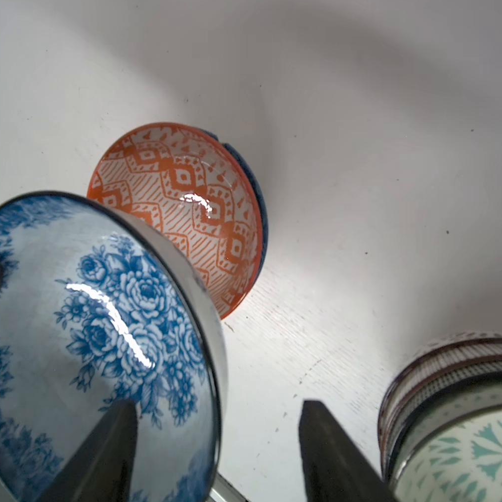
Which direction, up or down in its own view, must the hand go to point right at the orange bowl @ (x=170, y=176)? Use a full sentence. Per the wrist feed, pointing the jaws at the orange bowl @ (x=170, y=176) needs a move up.
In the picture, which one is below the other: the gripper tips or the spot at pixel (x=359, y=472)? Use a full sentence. In the picture, the spot at pixel (x=359, y=472) is below the gripper tips.
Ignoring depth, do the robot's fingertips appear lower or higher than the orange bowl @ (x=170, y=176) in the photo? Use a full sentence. The robot's fingertips are lower in the photo.
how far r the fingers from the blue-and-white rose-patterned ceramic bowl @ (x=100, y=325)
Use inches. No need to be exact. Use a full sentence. The blue-and-white rose-patterned ceramic bowl @ (x=100, y=325) lies roughly 3 in from the fingertips.
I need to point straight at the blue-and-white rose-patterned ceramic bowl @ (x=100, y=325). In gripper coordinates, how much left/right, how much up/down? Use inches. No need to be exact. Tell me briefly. Shift 2 in to the left and 1 in down.
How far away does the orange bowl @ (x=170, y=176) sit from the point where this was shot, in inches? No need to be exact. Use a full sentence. The camera is separated from the orange bowl @ (x=170, y=176) by 8 in.
